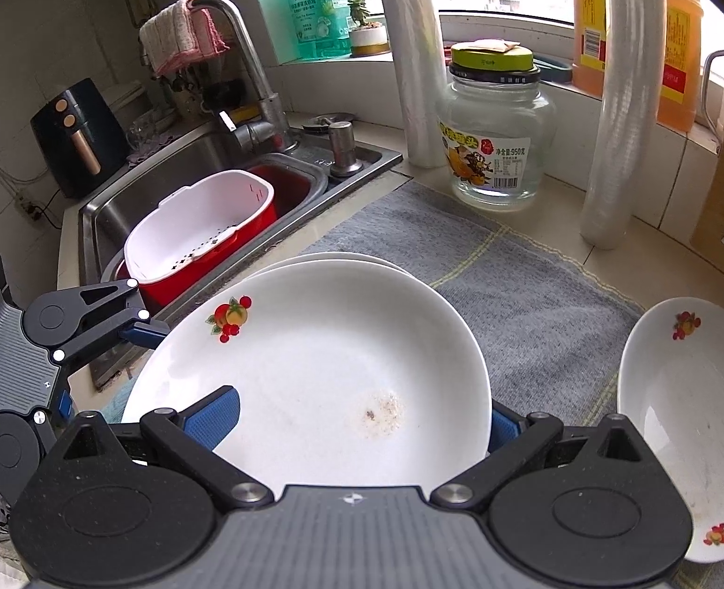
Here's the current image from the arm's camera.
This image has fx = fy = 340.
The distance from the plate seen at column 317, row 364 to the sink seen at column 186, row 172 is 790 mm.
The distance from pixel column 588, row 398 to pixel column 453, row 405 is 123 mm.
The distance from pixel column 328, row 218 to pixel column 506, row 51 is 239 mm.
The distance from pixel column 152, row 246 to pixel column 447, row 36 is 546 mm.
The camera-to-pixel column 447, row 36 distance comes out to 417 mm.
